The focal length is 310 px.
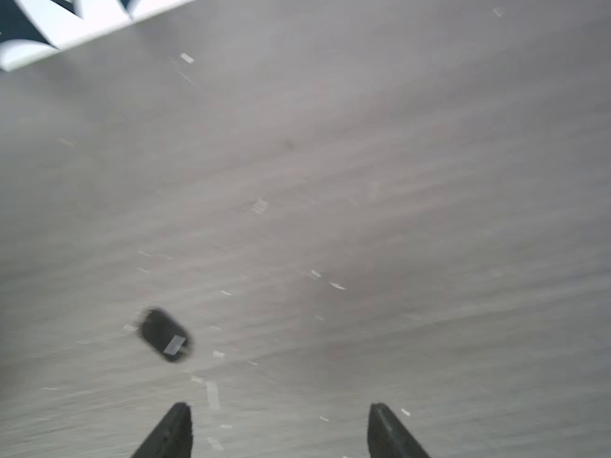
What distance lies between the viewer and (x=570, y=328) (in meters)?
0.190

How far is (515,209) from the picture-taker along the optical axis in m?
0.223

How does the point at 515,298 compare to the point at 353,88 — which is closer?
the point at 515,298

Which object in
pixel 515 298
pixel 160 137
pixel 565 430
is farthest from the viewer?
pixel 160 137

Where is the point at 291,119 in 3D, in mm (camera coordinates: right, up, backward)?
(-15, 94, -289)

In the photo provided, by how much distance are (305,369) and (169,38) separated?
38.6cm

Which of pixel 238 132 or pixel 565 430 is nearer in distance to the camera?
pixel 565 430

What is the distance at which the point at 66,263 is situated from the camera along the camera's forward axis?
0.872 ft

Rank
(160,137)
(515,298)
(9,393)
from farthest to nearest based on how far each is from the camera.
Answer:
(160,137) > (9,393) > (515,298)

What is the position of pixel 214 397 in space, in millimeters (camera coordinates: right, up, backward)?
(-62, -107, -202)

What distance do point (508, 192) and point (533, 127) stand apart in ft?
0.186

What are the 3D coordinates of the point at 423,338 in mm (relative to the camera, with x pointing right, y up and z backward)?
(73, -65, -199)

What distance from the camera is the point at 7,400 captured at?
0.223 metres

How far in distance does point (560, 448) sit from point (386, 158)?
0.194 m

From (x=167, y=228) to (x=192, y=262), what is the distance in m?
0.043

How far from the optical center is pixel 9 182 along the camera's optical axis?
0.322m

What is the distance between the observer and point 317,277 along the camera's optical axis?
224mm

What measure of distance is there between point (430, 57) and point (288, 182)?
0.547 feet

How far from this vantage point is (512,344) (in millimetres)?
191

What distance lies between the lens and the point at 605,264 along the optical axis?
0.661 feet

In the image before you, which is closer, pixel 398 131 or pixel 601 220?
pixel 601 220

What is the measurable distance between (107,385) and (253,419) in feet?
0.381

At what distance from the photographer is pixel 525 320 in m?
0.195
